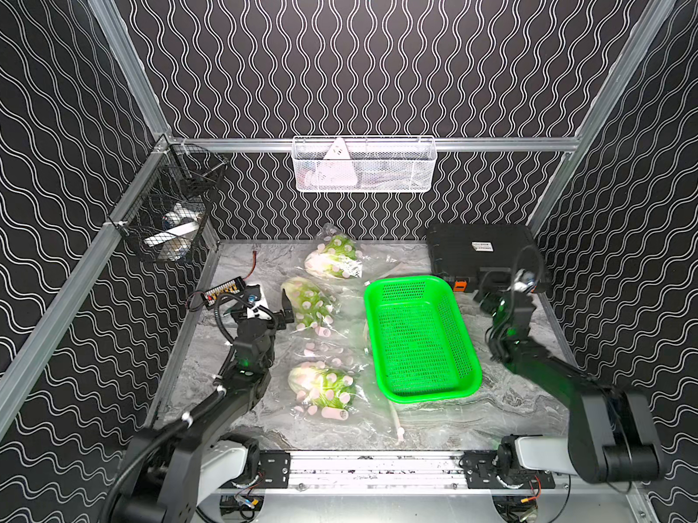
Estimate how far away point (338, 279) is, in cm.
107.3
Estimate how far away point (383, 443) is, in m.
0.800
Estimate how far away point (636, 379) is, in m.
0.757
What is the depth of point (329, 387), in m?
0.791
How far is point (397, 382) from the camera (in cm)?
89.3
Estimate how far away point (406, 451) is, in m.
0.792
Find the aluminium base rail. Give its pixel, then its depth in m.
(436, 468), 0.768 m
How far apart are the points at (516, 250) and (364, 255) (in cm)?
51.6
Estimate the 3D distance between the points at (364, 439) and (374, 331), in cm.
27.1
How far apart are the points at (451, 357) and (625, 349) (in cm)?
40.7
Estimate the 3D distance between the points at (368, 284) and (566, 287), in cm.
62.5
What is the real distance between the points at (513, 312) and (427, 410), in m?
0.354
